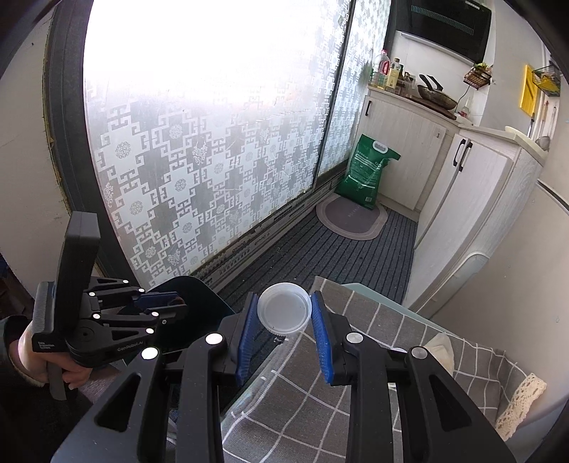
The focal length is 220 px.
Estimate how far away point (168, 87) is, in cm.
26.2
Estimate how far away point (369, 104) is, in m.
1.047
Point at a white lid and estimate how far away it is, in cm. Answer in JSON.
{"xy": [285, 306], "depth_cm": 11.8}
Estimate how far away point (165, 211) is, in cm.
40.8
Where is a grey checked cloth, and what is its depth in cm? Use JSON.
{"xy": [289, 417], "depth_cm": 12.1}
